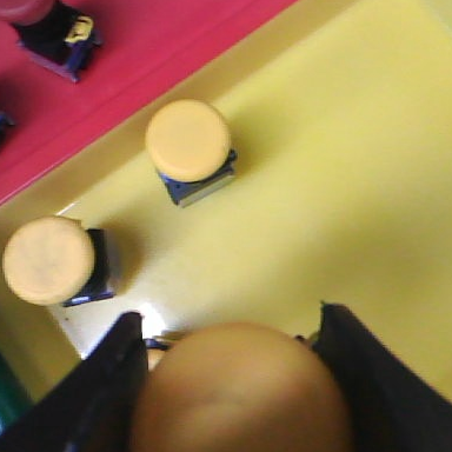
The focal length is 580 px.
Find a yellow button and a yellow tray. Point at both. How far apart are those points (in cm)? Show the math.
Yellow button: at (188, 139), depth ≈ 25.8 cm
Yellow tray: at (421, 183), depth ≈ 32.7 cm
Gap across the image ≈ 12.8 cm
Depth gap = 32.7 - 25.8 = 6.9 cm
Straight-line distance = sqrt(gap across the image^2 + depth gap^2) = sqrt(12.8^2 + 6.9^2) = 14.5 cm
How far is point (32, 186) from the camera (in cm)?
30.0
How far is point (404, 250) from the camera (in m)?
0.32
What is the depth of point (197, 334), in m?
0.10
